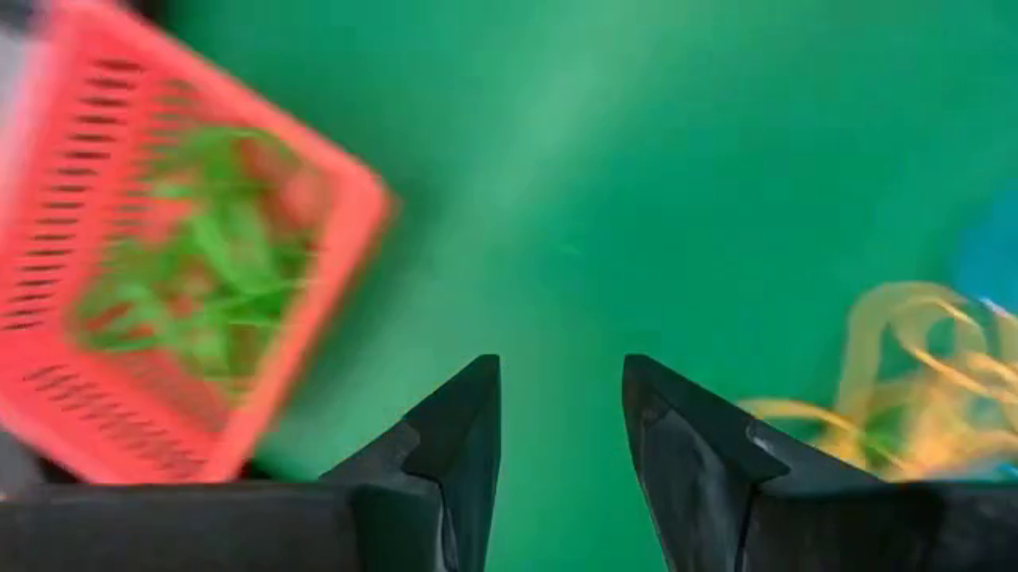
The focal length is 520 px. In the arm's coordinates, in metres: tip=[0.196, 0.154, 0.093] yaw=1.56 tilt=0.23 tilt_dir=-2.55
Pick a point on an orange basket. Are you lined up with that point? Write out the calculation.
Orange basket: at (177, 256)
Going straight down, the gripper lands at: (573, 298)
Gap right in the picture ≈ -0.170 m
Gap up in the picture ≈ 0.017 m
Picture right, in the arm's axes = (cos(yaw), sin(yaw)) = (cos(1.56), sin(1.56)) = (0.011, 1.000)
Picture up, in the arm's axes = (-sin(yaw), cos(yaw)) = (-1.000, 0.011)
Move = gap right * picture right + gap up * picture up = -0.170 * (0.011, 1.000) + 0.017 * (-1.000, 0.011) = (-0.019, -0.170) m
New position = tip + move = (0.196, 0.154) + (-0.019, -0.170) = (0.177, -0.016) m
Distance to move = sqrt((-0.019)^2 + (-0.170)^2) = 0.171 m
Lined up (within 0.02 m)? 0.171 >= 0.02, so no
